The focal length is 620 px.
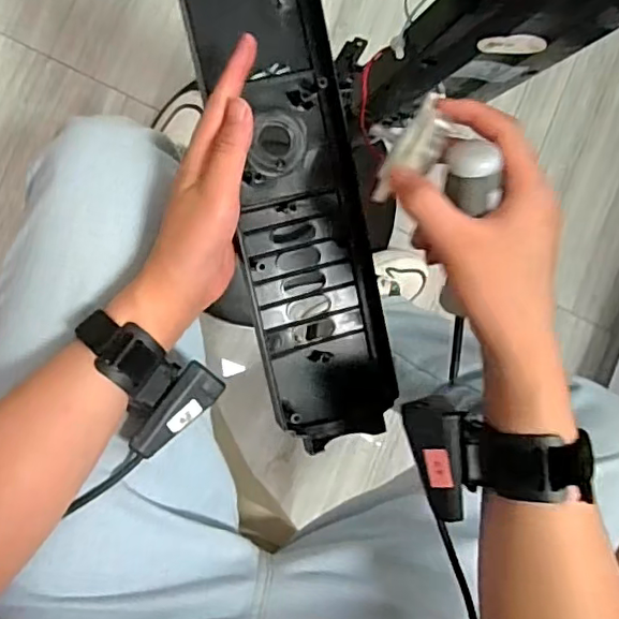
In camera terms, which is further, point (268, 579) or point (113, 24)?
point (113, 24)

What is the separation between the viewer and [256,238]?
0.447 m

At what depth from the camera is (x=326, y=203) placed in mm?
454

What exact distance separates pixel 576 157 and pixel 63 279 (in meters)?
1.107

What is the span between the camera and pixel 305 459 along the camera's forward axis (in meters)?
1.046

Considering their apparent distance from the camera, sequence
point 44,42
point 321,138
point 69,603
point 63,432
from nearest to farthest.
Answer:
point 63,432
point 69,603
point 321,138
point 44,42

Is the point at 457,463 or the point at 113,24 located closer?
the point at 457,463

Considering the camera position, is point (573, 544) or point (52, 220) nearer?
point (573, 544)

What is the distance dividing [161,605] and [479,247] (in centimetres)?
30.8

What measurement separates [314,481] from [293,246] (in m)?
0.682

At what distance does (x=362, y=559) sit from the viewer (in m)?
0.489

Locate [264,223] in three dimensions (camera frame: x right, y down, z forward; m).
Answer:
(-0.034, -0.062, 0.448)

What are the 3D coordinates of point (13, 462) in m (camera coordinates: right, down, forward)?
(-0.163, 0.084, 0.325)

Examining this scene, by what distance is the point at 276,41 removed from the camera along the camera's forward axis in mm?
435

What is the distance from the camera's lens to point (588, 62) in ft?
4.132

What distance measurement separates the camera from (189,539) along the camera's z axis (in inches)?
17.01

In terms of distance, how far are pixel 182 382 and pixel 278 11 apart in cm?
25.9

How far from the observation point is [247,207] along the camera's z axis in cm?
44.0

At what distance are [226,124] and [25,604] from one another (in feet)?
1.074

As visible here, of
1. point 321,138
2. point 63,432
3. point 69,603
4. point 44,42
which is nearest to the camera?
point 63,432

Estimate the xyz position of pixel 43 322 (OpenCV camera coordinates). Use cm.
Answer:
(-17.5, 0.8, 39.2)

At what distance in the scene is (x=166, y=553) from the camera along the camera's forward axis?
422 mm

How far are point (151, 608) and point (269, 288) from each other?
234 mm
